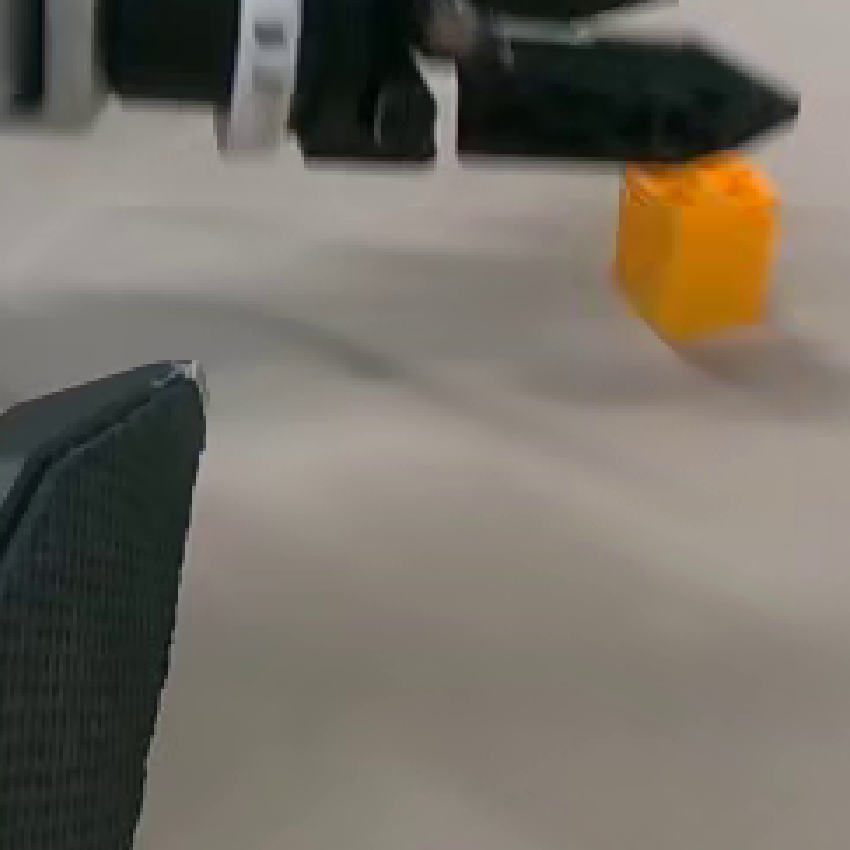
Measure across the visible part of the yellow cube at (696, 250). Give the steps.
Actual span ≈ 4.0 cm
Opposite edges: (617, 250), (771, 250)
Span in the image = 771 − 617 = 154 px
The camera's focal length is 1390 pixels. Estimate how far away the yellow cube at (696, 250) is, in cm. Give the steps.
Distance from the camera = focal length × actual span / span in the image = 1390 × 4.0 / 154 = 36.1 cm
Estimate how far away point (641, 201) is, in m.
0.349
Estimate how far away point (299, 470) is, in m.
0.300
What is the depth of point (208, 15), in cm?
27.5
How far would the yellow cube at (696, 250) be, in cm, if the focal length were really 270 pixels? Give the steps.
Distance from the camera = focal length × actual span / span in the image = 270 × 4.0 / 154 = 7.0 cm
